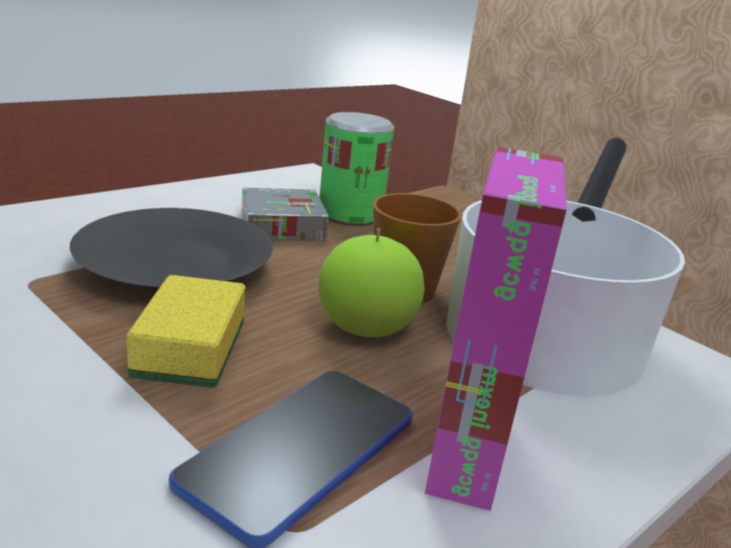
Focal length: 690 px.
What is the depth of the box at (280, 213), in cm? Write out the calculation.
Actual size ≈ 8.7 cm
Edge pixels: (242, 213), (327, 215)
Size in pixels = √((327 - 242)² + (215 - 213)²) = 85 px
Depth = focal length × actual size / size in pixels = 690 × 8.7 / 85 = 70.6 cm
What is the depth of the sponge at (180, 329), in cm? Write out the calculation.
Actual size ≈ 7.5 cm
Edge pixels: (133, 324), (237, 336)
Size in pixels = √((237 - 133)² + (336 - 324)²) = 105 px
Depth = focal length × actual size / size in pixels = 690 × 7.5 / 105 = 49.3 cm
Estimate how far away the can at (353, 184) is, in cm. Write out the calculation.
Actual size ≈ 12.3 cm
Edge pixels: (350, 225), (361, 113)
Size in pixels = √((361 - 350)² + (225 - 113)²) = 113 px
Depth = focal length × actual size / size in pixels = 690 × 12.3 / 113 = 75.1 cm
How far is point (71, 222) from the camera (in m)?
0.689
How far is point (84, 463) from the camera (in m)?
0.392
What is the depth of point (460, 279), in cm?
54.2
